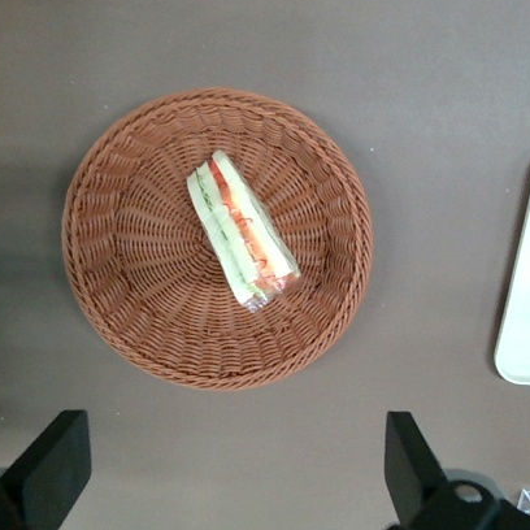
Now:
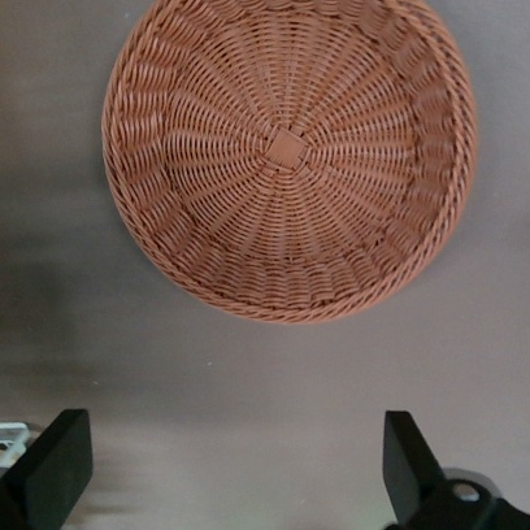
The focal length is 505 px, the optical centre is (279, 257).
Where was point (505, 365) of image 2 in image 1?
[374, 447]
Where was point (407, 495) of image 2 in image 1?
on the gripper
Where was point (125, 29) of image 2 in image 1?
[102, 117]
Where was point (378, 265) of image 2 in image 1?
[281, 349]
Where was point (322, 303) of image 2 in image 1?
[230, 374]
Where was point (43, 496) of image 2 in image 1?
on the gripper
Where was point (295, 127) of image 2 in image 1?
hidden
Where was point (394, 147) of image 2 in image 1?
[308, 255]
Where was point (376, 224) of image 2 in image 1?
[284, 314]
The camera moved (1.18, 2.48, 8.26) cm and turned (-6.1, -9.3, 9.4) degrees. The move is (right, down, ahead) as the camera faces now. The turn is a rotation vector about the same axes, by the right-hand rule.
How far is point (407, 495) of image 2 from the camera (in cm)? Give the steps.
In image 1: it moves with the camera, so can't triangulate
Depth ≈ 12.1 cm
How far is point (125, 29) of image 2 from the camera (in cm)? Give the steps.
In image 1: (102, 117)
Lens distortion: small
Without the rotation = (102, 117) rotated by (6.1, 9.3, -9.4) degrees = (161, 90)
Parallax in y = 90 − 29 = 61 px
Pixels from centre = 90 − 257 = -167 px
Depth = (focal length × move down − pixels from centre × move ahead) ÷ parallax = (505 × 2.48 − (-167) × 8.26) ÷ 61 = (1252.4 − (-1379.42)) ÷ 61 = 2631.82 ÷ 61 = 43.1 cm
